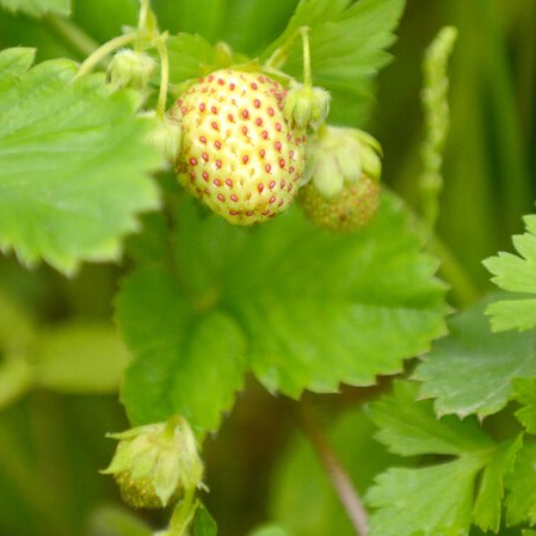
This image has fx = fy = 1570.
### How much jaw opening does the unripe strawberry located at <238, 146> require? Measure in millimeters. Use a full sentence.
The breadth of the unripe strawberry located at <238, 146> is about 14 millimeters.

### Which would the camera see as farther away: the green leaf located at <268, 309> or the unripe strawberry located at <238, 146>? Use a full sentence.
Out of the green leaf located at <268, 309> and the unripe strawberry located at <238, 146>, the one further from the camera is the green leaf.

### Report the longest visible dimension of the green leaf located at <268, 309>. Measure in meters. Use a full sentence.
The overall length of the green leaf located at <268, 309> works out to 0.040 meters.

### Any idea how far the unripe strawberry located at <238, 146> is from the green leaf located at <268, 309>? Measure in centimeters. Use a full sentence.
Between the unripe strawberry located at <238, 146> and the green leaf located at <268, 309>, the distance is 3.7 centimeters.

